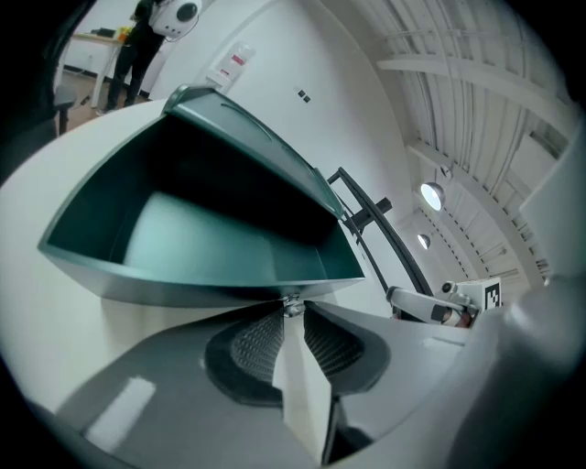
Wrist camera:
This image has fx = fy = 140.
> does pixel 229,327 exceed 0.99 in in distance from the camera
yes
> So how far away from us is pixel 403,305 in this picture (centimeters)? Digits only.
14.9
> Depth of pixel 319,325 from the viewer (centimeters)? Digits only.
8.4
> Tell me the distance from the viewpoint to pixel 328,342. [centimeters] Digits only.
7.4
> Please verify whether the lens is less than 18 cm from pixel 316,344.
yes
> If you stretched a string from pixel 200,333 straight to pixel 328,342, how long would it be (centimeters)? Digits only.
7.4
